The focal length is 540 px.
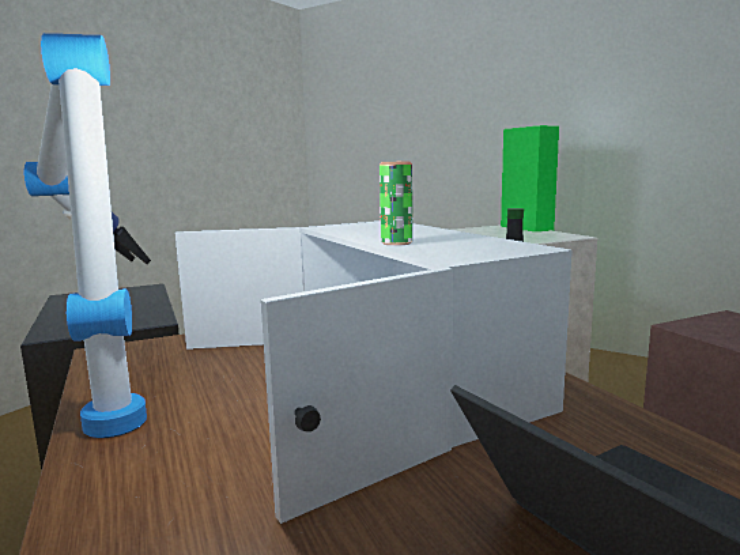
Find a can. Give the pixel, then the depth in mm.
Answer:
[396, 203], 864 mm

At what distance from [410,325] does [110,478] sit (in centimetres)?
43.6

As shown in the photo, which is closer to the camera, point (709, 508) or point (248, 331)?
point (709, 508)

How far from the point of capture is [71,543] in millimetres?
581

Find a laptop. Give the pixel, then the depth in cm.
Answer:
(644, 516), 40.0 cm

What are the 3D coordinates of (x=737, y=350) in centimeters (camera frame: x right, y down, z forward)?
(134.3, 26.6, 198.0)

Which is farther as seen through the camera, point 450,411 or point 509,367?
point 509,367

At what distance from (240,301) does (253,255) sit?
0.106 meters

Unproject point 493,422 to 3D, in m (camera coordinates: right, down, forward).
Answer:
(0.117, 0.138, 0.516)

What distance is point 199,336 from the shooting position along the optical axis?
1.175 meters

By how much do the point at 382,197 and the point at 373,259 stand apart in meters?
0.379

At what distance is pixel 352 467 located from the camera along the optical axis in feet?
2.125

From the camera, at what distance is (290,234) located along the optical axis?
1.151 metres

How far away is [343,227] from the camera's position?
1136 millimetres

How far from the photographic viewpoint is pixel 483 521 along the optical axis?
601 mm

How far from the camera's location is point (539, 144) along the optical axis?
266.8 centimetres

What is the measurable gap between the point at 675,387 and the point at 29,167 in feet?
7.684

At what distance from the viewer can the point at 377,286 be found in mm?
625

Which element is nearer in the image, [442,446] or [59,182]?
[442,446]
